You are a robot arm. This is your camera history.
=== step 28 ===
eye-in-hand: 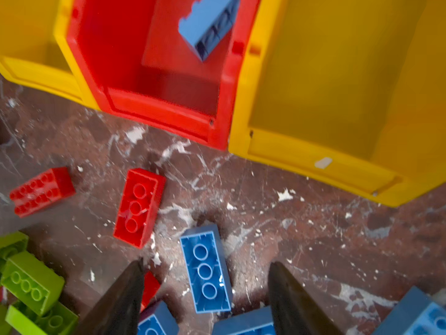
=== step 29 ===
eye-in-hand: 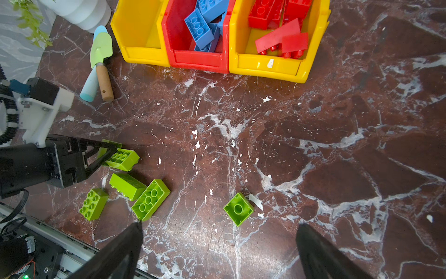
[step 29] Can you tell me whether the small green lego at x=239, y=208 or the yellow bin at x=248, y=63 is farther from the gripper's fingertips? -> The yellow bin
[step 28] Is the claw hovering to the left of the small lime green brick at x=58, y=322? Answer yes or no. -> No
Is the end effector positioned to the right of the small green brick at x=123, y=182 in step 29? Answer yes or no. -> Yes
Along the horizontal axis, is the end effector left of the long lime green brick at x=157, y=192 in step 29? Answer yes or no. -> No
